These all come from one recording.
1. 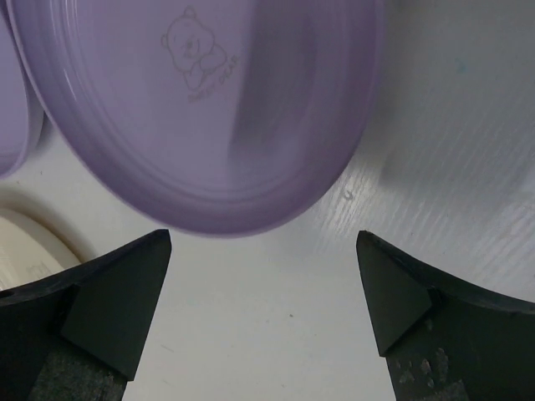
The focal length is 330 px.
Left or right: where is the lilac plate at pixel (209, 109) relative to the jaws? left
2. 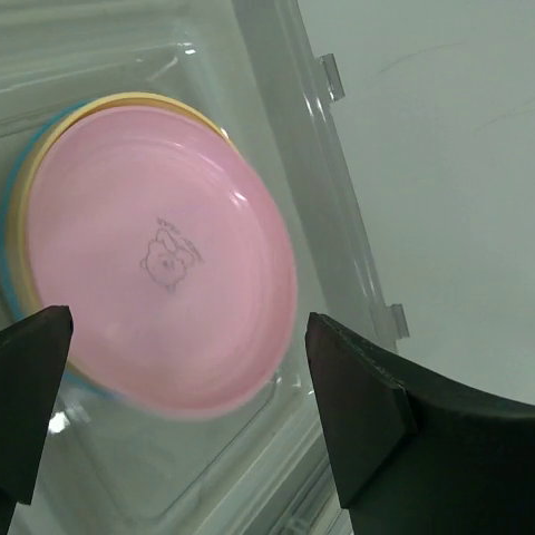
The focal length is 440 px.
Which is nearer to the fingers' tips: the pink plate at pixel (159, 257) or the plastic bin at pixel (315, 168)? pink plate
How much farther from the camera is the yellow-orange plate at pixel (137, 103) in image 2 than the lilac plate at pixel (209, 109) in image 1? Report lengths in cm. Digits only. 8.1
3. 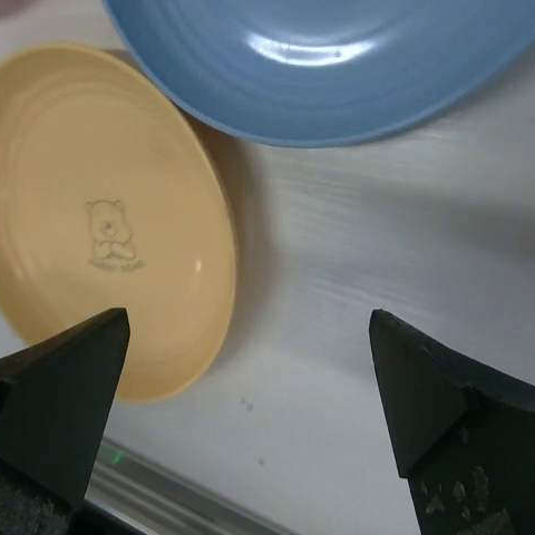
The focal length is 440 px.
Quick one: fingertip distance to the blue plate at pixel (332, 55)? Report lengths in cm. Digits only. 11.3
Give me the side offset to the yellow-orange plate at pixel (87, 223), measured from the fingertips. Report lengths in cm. left: 10.4
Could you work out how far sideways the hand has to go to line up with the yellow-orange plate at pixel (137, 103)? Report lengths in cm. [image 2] left: 3.6
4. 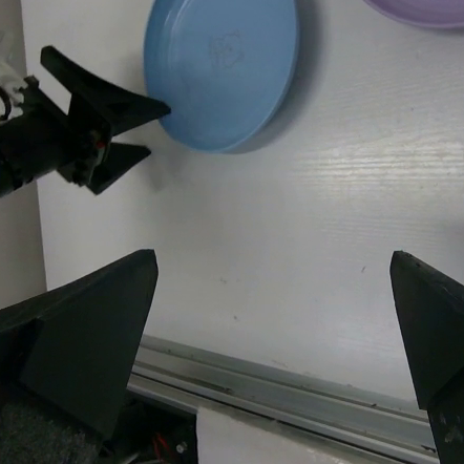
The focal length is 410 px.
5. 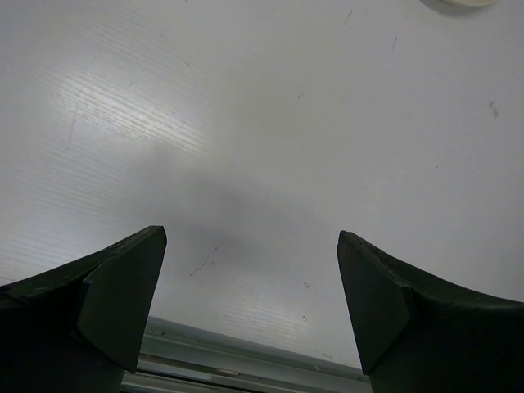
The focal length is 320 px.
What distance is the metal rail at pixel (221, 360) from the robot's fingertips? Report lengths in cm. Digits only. 27.4
